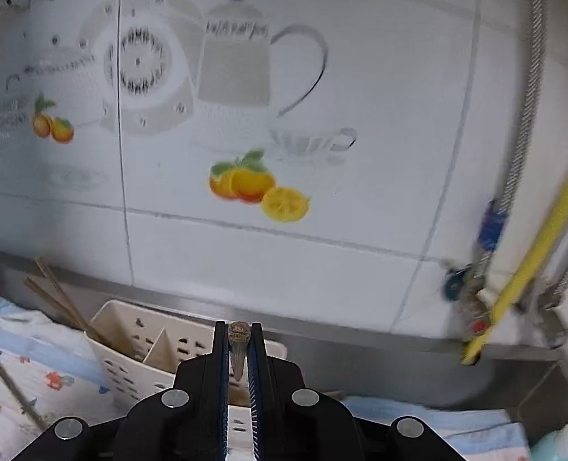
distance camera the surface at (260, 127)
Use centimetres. About 30.1cm.
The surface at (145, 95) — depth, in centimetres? About 29.1cm.
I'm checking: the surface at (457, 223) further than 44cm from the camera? Nope.
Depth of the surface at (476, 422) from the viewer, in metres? About 0.374m.
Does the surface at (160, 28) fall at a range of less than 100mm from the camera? Nope.
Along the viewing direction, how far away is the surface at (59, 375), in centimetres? About 36.5cm.
